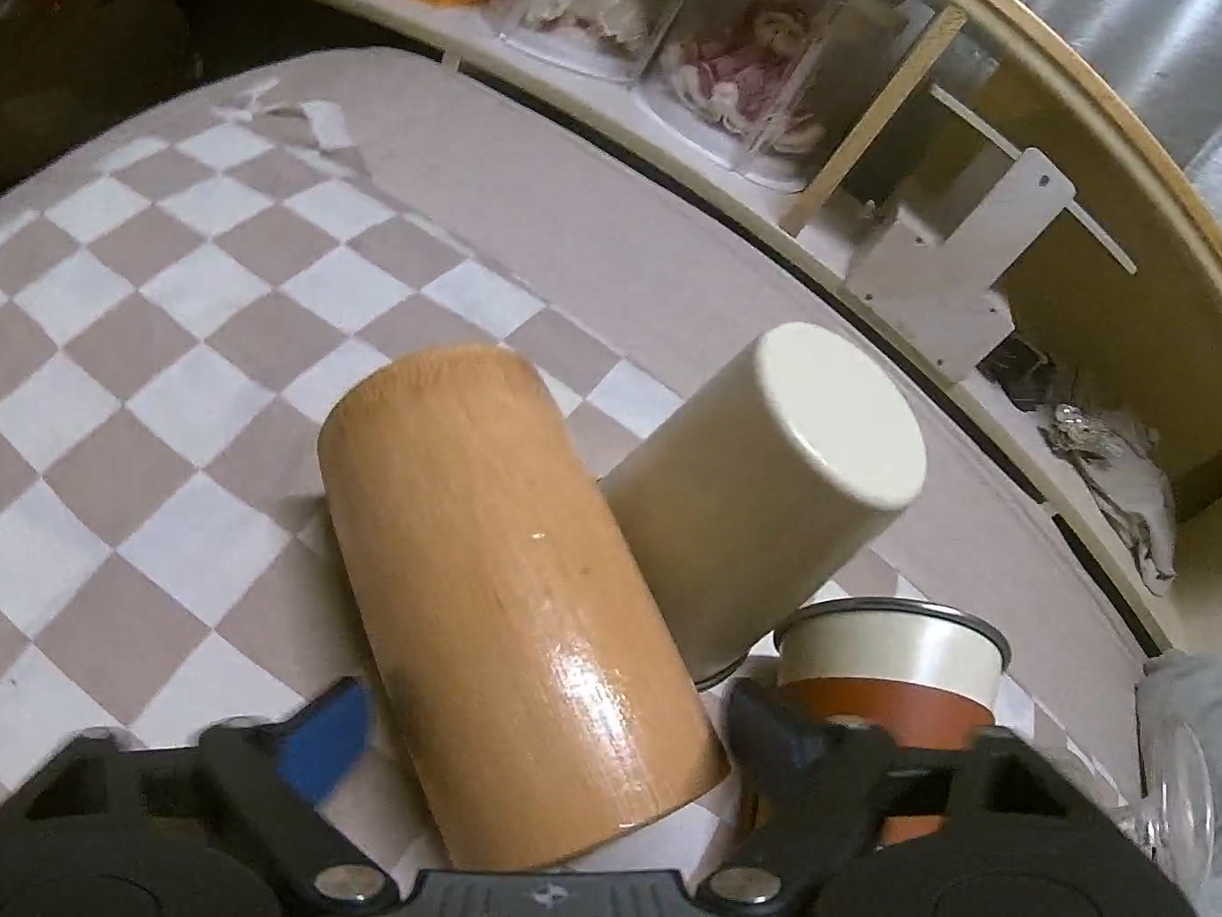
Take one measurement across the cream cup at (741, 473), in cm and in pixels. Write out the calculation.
True size ≈ 6.0 cm
Edges: (680, 406), (833, 573)
Size in the image = √((833 - 680)² + (573 - 406)²) = 226 px
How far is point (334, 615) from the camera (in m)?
0.192
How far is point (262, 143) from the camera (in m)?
0.276
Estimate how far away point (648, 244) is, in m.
0.424
